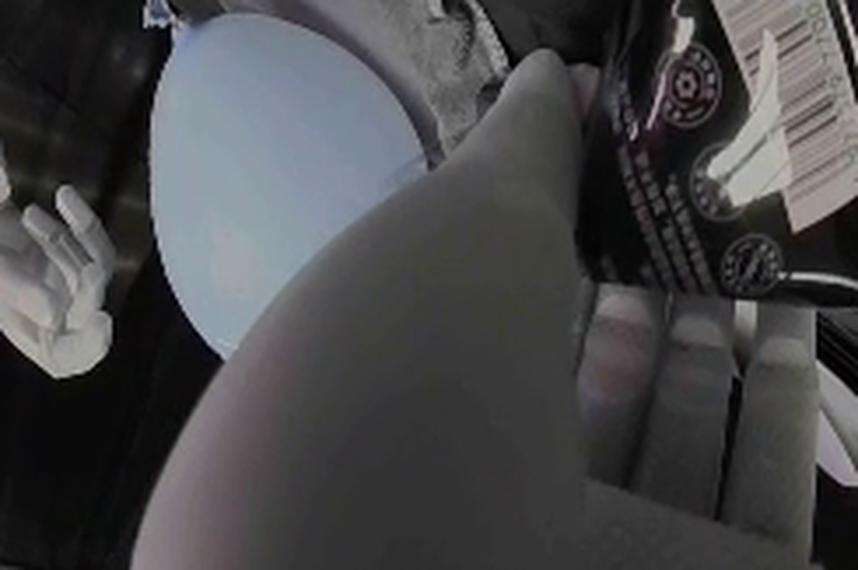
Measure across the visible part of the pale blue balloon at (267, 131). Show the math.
Real size ≈ 14.0 cm
Edge pixels: (155, 238), (351, 53)
Apparent size = √((351 - 155)² + (238 - 53)²) = 270 px
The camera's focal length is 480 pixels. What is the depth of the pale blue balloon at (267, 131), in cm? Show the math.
Distance = focal length · real size / apparent size = 480 · 14.0 / 270 = 24.9 cm
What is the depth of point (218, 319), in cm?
24.1
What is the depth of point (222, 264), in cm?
23.1
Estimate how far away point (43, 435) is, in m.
1.082
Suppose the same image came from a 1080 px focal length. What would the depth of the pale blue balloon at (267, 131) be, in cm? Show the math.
Distance = focal length · real size / apparent size = 1080 · 14.0 / 270 = 56.0 cm
